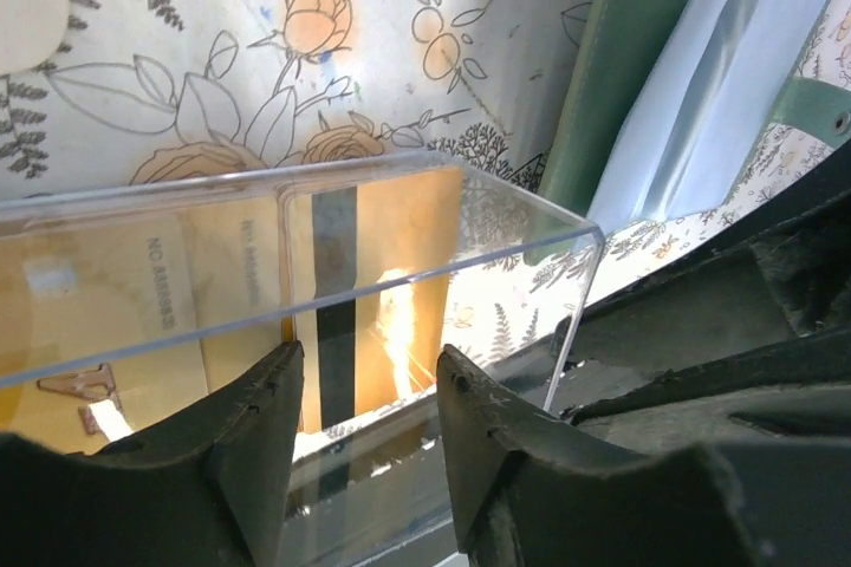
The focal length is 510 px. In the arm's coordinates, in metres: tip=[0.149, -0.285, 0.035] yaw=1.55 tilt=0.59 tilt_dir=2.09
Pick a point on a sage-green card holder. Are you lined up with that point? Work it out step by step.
Sage-green card holder: pixel (612, 106)
Going straight down, the gripper lands at: (354, 339)
Offset right in the image ~ 0.093 m
Offset up in the image ~ 0.058 m
Image right, in the arm's axes = (cos(yaw), sin(yaw)) = (cos(1.55), sin(1.55)) = (0.021, 1.000)
Image up, in the arm's axes = (-sin(yaw), cos(yaw)) = (-1.000, 0.021)
Move = offset right * image right + offset up * image up = 0.093 * (0.021, 1.000) + 0.058 * (-1.000, 0.021) = (-0.056, 0.094) m
Goal = tip + move = (0.149, -0.285) + (-0.056, 0.094) = (0.093, -0.191) m
Length of the move = sqrt((-0.056)**2 + 0.094**2) = 0.109 m
Lined up (within 0.02 m)? 0.109 >= 0.02, so no
